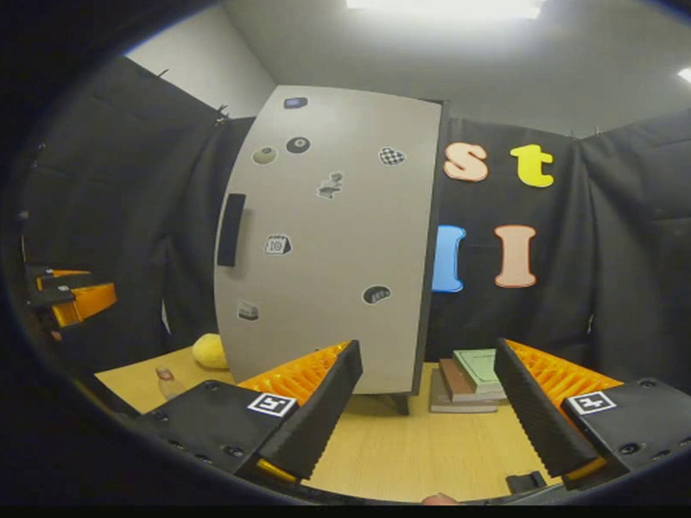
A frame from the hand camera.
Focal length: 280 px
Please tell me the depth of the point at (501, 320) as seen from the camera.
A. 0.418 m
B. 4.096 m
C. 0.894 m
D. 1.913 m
C
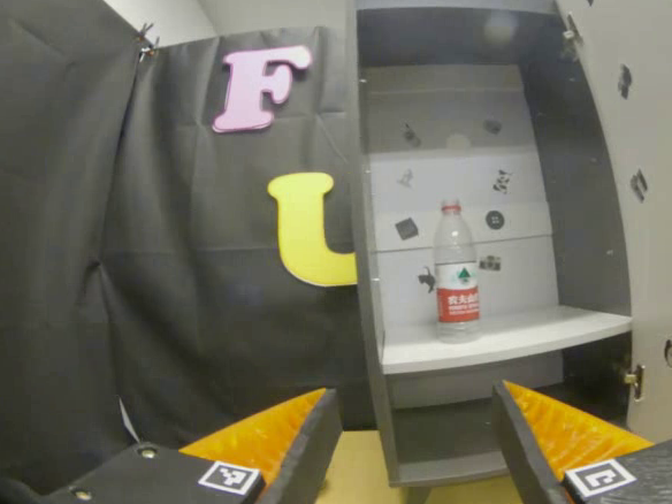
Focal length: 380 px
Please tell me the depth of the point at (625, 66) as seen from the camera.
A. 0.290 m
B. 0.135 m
A
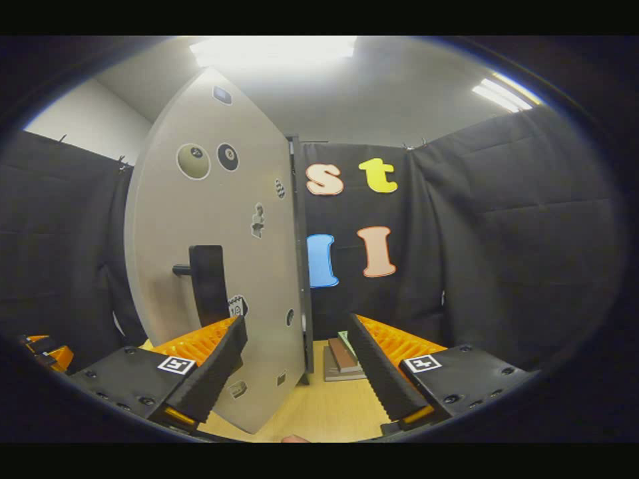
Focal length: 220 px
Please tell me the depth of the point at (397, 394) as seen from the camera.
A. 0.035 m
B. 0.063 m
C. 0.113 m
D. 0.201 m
B
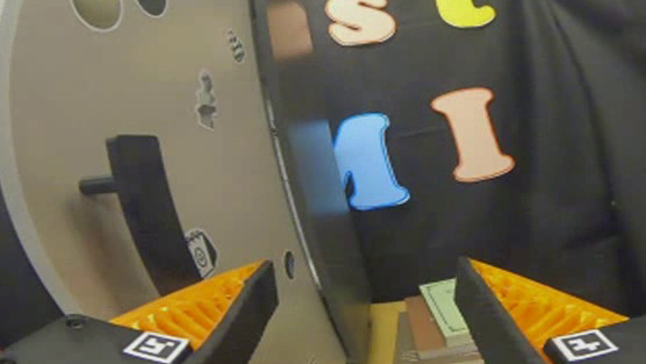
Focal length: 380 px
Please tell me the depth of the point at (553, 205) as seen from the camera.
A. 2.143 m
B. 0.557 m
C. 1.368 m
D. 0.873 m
D
